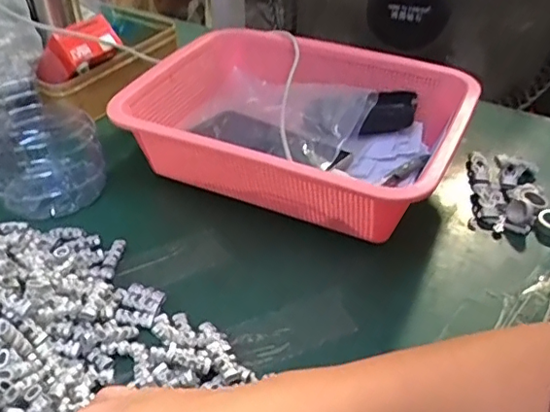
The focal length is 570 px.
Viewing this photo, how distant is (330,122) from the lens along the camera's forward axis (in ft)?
1.747

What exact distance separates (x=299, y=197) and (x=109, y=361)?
19.1cm

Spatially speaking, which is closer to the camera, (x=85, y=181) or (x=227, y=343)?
(x=227, y=343)

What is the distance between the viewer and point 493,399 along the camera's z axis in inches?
11.54

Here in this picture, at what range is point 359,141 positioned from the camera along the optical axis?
0.536 meters

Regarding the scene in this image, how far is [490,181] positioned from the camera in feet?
1.759

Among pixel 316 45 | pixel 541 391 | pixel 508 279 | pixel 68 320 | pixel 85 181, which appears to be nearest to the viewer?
pixel 541 391

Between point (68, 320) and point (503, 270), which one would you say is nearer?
point (68, 320)

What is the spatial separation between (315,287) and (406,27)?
360 millimetres

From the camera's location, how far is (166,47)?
26.94 inches

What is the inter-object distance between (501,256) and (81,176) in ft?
1.262

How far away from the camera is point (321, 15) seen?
861 millimetres

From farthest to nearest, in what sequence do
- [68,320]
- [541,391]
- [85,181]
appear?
1. [85,181]
2. [68,320]
3. [541,391]

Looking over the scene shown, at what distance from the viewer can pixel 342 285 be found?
1.467 feet

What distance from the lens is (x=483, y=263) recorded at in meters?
0.470

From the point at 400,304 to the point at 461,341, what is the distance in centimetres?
10.9

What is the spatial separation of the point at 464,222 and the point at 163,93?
311mm

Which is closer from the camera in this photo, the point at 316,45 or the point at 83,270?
the point at 83,270

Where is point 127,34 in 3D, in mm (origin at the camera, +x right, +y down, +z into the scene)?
(-195, -227, 748)

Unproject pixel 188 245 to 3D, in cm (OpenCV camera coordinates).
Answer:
(-7.4, 3.3, 48.0)

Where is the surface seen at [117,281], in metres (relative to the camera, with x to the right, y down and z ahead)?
(-0.129, 0.061, 0.461)

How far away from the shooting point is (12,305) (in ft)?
1.246

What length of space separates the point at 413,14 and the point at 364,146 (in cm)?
19.4
